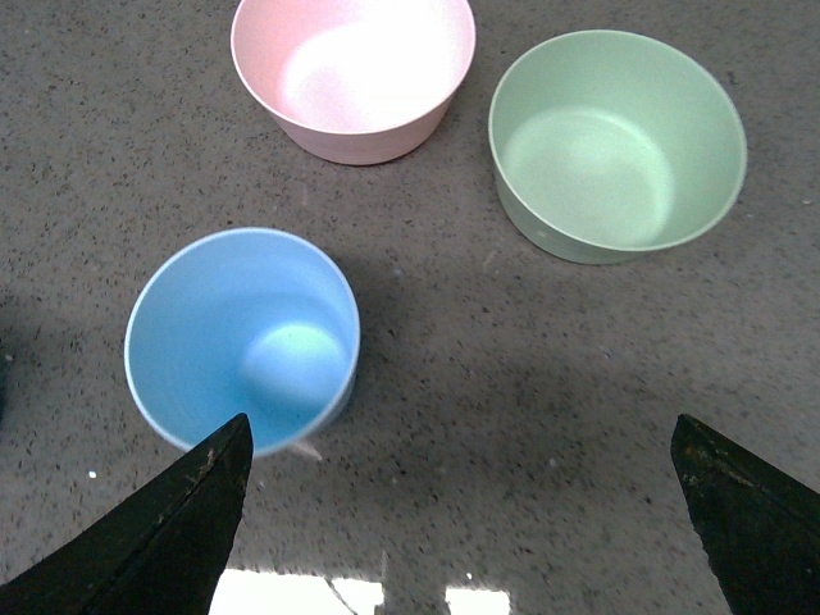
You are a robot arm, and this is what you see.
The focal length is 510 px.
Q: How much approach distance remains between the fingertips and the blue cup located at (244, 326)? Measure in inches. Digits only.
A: 4.5
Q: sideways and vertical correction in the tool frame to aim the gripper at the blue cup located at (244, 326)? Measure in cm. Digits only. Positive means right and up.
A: [-8.2, -4.7]
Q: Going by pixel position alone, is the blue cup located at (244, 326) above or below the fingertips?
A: above
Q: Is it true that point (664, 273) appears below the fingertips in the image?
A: no
